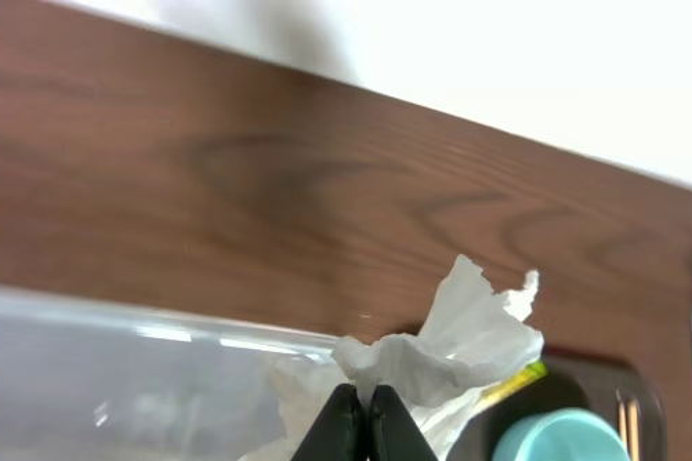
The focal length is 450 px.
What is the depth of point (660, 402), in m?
0.45
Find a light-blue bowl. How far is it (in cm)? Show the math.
Location: (565, 436)
Edges: (491, 460), (621, 440)
Size in the image = √((621 − 491)² + (460 − 440)²) = 132 px
Physical size ≈ 10.6 cm
Depth = focal length × physical size ÷ size in the image = 450 × 10.6 ÷ 132 = 36.1 cm
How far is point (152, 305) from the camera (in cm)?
32.0
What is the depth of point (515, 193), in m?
0.44
